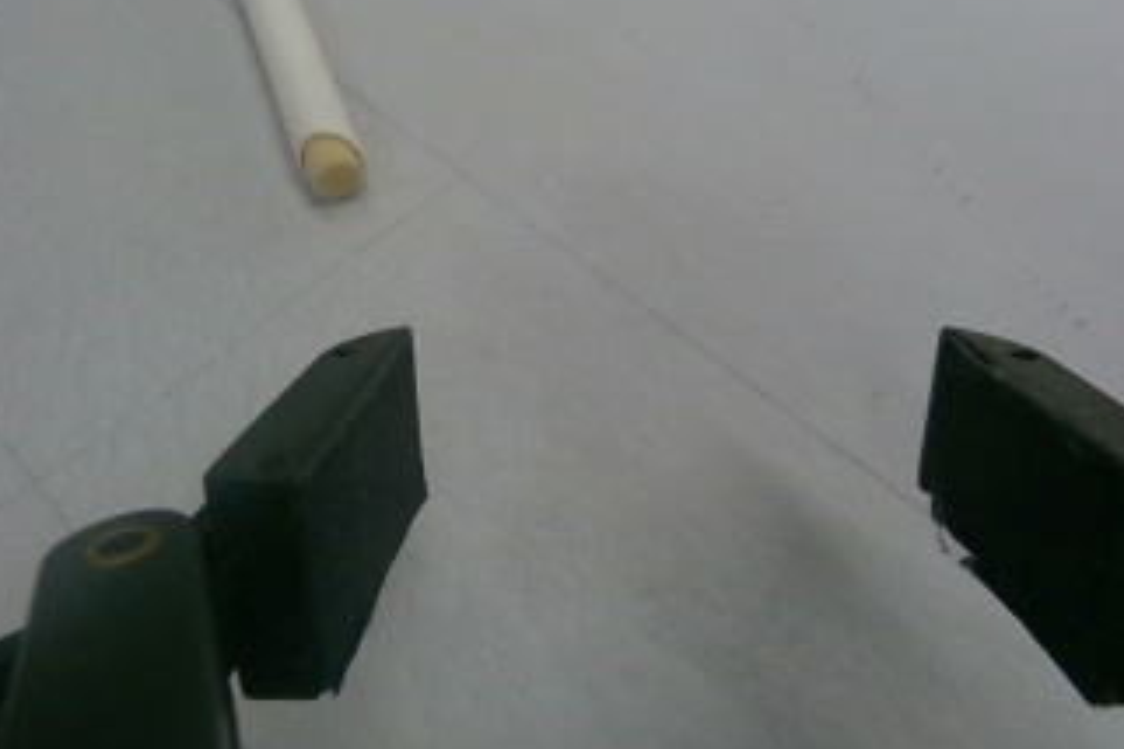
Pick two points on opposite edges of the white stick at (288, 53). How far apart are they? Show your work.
Real size ≈ 1.2 cm
Endpoints: (265, 62), (318, 42)
Size in pixels = √((318 - 265)² + (62 - 42)²) = 57 px
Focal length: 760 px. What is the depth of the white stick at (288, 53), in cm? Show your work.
Depth = focal length × real size / size in pixels = 760 × 1.2 / 57 = 16.0 cm
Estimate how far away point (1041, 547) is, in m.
0.077
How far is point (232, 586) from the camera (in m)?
0.064
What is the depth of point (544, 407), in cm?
13.2
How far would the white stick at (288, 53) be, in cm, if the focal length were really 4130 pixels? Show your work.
Depth = focal length × real size / size in pixels = 4130 × 1.2 / 57 = 86.9 cm
